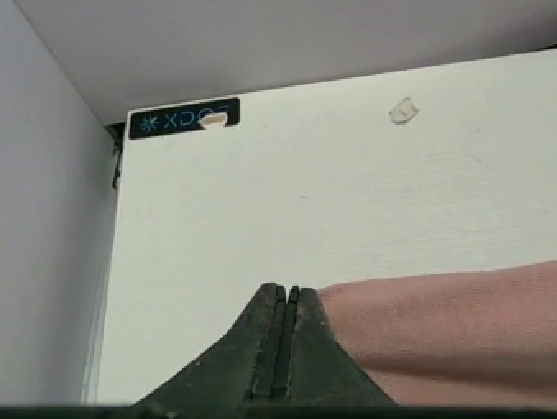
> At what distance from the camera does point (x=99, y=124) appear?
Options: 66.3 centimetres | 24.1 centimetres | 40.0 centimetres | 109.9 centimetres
66.3 centimetres
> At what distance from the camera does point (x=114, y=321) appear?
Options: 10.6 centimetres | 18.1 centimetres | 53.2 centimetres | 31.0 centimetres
53.2 centimetres
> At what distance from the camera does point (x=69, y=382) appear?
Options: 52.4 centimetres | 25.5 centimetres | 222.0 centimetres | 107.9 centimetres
52.4 centimetres
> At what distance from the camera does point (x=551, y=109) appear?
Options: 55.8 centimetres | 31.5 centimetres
55.8 centimetres
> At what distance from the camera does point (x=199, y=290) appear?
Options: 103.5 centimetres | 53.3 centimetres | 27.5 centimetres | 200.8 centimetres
53.3 centimetres
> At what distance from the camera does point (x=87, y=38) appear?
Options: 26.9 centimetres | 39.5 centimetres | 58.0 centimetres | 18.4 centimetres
58.0 centimetres
